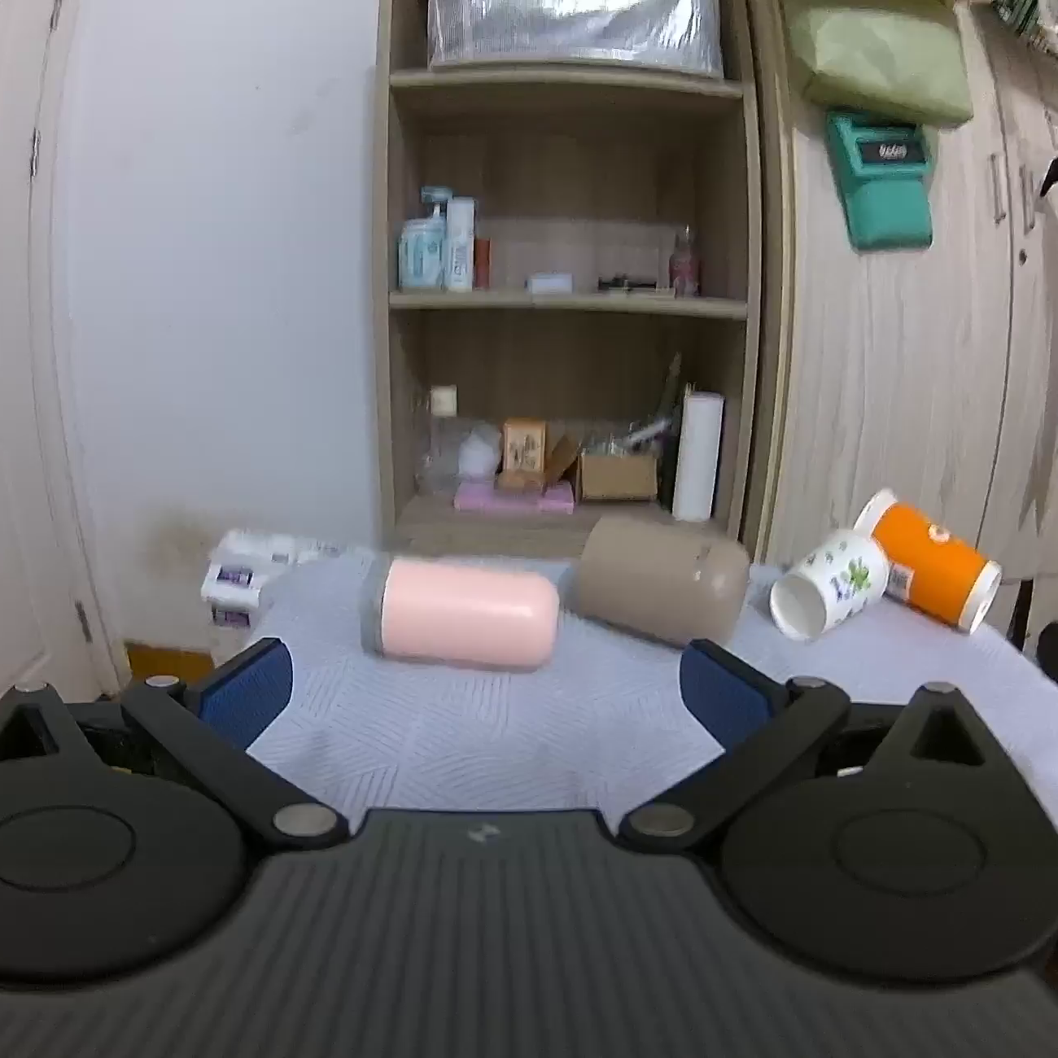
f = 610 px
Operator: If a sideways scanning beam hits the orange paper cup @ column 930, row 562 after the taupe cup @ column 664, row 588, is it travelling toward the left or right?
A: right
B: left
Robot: A
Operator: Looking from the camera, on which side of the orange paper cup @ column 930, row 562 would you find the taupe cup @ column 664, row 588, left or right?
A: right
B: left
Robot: B
